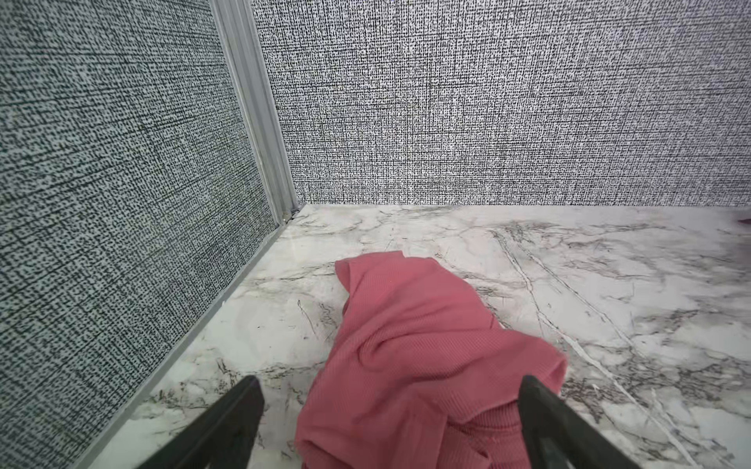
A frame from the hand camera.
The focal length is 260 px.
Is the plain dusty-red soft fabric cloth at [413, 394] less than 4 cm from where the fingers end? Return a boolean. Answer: false
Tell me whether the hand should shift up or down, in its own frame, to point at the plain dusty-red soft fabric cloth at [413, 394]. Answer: down
